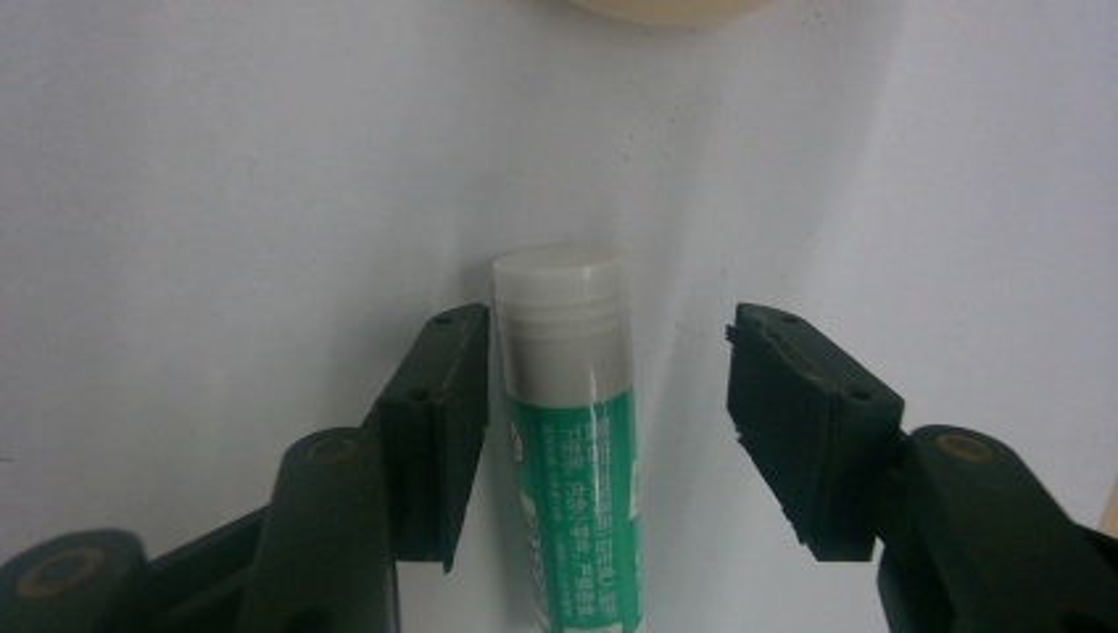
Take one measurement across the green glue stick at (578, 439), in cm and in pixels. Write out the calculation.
Physical span ~ 2.4 cm
Endpoints: (513, 445), (634, 435)
Span in the image = sqrt((634 - 513)**2 + (445 - 435)**2) = 121 px
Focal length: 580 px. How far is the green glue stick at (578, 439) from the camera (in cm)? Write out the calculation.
Depth = focal length * physical span / span in the image = 580 * 2.4 / 121 = 11.5 cm
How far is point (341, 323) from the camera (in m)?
0.11
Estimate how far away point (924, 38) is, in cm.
14.7
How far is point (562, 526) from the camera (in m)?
0.11
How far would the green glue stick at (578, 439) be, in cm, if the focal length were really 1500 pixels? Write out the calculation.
Depth = focal length * physical span / span in the image = 1500 * 2.4 / 121 = 29.8 cm
